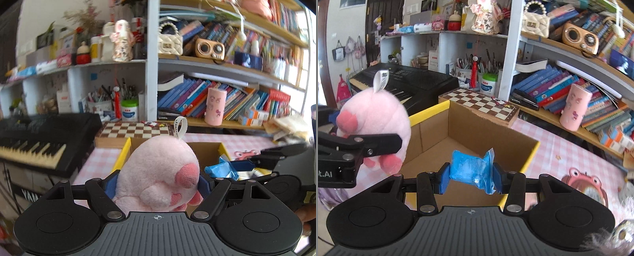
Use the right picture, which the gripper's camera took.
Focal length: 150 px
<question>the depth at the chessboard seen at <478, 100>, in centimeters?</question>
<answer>around 54.3 cm</answer>
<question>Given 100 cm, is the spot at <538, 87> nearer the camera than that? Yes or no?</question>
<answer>yes</answer>
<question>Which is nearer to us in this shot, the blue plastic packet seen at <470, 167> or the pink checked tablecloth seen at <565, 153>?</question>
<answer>the blue plastic packet</answer>
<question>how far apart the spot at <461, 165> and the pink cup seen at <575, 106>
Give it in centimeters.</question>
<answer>around 48.6 cm</answer>
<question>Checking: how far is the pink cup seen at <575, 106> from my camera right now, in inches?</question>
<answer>around 16.4 in</answer>
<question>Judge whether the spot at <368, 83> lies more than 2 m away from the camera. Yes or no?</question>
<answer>no</answer>
